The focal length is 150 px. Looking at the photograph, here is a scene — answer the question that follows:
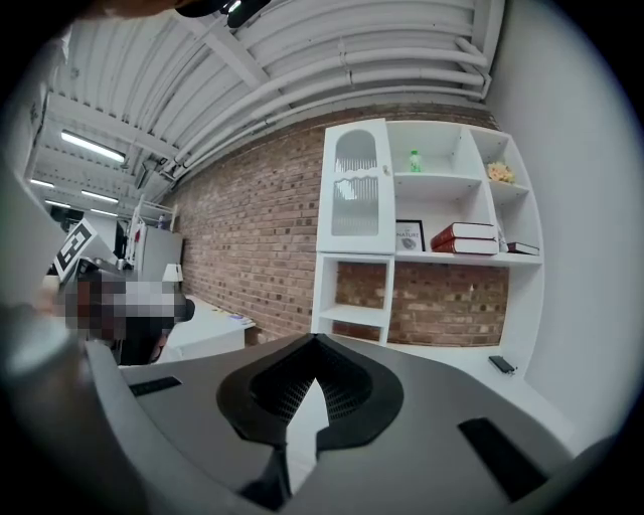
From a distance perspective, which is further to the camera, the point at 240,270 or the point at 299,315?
the point at 240,270

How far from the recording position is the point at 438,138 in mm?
533

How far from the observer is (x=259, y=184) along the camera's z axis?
48.24 inches

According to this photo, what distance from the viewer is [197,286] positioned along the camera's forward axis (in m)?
1.480

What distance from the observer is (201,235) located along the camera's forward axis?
152.5 cm

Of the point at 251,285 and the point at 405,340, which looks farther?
the point at 251,285

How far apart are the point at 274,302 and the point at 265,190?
912 mm

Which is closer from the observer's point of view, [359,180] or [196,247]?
[359,180]

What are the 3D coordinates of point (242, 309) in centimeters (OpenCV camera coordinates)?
(-64.3, 42.7, 116.0)

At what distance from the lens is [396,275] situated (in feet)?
2.486

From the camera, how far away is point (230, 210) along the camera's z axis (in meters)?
1.339

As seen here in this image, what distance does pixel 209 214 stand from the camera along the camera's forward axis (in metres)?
1.498

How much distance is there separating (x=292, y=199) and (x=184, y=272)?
182.4 centimetres

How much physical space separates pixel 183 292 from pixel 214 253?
968mm

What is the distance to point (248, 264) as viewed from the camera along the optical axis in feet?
3.841

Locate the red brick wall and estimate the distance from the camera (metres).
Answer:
(252, 222), 1.199 metres

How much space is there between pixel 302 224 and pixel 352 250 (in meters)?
0.555

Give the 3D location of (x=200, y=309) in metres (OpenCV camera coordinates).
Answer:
(-1.081, 0.467, 1.148)

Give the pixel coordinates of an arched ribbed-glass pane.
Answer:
(355, 185)
